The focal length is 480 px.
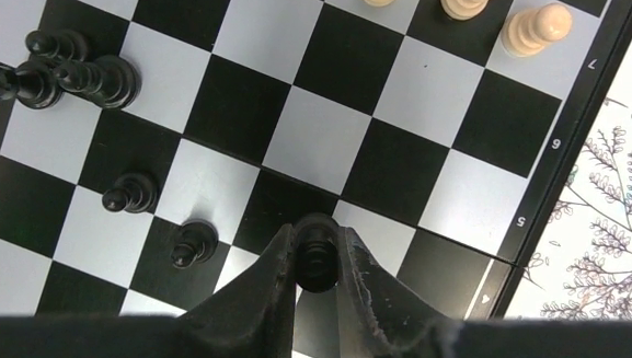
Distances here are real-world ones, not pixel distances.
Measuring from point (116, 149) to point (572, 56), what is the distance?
0.172m

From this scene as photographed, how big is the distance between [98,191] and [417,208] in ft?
0.399

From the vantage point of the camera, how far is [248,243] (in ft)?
0.596

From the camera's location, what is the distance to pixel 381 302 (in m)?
0.083

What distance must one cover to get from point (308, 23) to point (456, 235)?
97 millimetres

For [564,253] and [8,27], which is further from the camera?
[564,253]

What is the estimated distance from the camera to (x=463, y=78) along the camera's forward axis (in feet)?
0.567

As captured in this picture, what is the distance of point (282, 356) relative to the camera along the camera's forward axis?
0.262ft

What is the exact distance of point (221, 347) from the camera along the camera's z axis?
0.137 ft

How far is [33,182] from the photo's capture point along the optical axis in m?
0.181

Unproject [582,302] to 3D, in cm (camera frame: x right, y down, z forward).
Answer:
(11.4, 5.3, 20.0)

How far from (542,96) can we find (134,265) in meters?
0.167

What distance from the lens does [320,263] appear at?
126 mm

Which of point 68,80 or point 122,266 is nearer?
point 68,80

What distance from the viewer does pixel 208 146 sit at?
0.582ft

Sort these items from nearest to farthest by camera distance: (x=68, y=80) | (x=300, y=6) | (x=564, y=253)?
1. (x=68, y=80)
2. (x=300, y=6)
3. (x=564, y=253)

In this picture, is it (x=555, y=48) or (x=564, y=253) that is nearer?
(x=555, y=48)

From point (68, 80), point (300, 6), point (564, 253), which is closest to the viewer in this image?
point (68, 80)

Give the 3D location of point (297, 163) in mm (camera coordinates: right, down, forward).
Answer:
(-7, -6, 178)

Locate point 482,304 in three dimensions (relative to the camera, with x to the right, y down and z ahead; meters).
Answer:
(0.065, 0.049, 0.184)

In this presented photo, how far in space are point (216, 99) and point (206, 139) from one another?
0.61 inches

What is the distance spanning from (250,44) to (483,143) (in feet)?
0.307

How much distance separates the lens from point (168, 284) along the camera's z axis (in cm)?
18.5
